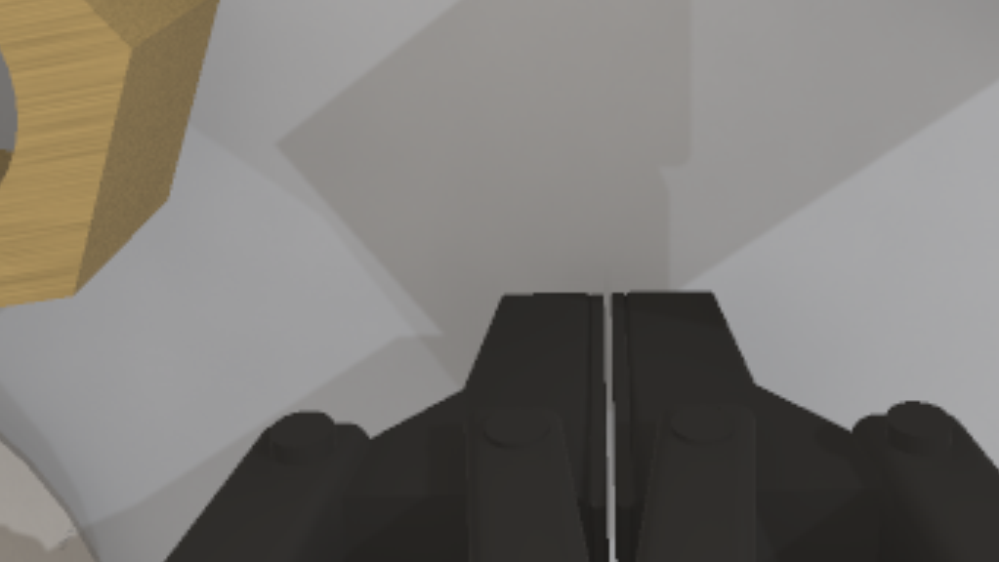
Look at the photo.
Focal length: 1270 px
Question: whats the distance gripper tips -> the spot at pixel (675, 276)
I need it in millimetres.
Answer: 14 mm

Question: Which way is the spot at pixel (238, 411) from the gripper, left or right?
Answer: left

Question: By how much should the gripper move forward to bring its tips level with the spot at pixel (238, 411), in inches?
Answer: 0.3 in

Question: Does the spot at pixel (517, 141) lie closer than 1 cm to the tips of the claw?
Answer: nope

